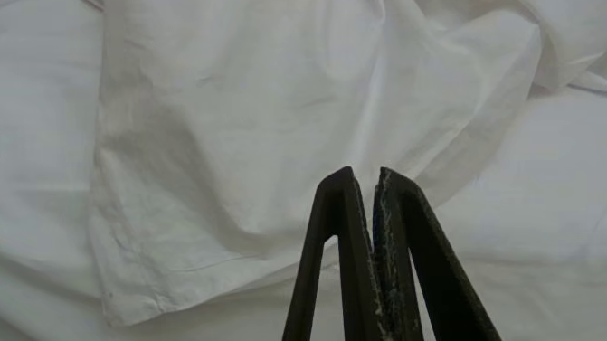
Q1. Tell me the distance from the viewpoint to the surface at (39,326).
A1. 37.7 cm.

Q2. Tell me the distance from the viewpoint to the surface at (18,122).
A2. 38.8 cm.

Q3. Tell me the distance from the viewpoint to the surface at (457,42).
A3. 36.6 cm.

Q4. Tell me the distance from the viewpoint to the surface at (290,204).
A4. 31.9 cm.

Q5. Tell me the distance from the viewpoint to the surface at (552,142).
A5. 36.2 cm.

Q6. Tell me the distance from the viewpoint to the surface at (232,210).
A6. 32.3 cm.

